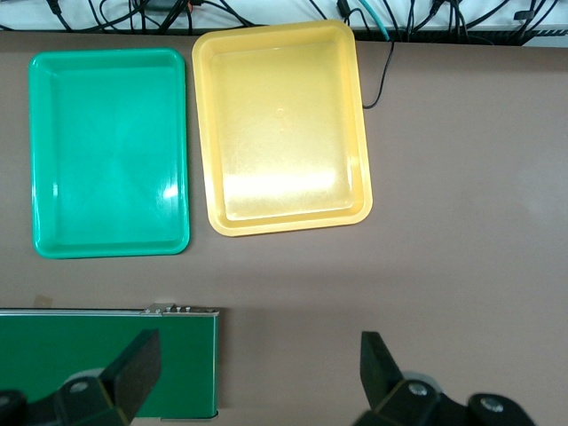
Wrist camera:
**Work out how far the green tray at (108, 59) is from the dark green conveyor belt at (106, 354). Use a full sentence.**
The distance of the green tray at (108, 59) from the dark green conveyor belt at (106, 354) is about 46.9 centimetres.

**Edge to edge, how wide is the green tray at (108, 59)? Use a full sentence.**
The real-world width of the green tray at (108, 59) is close to 25.2 centimetres.

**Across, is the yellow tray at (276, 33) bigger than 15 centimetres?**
Yes

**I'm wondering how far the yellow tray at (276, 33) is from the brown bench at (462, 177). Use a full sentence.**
The straight-line distance between the brown bench at (462, 177) and the yellow tray at (276, 33) is 39.2 centimetres.

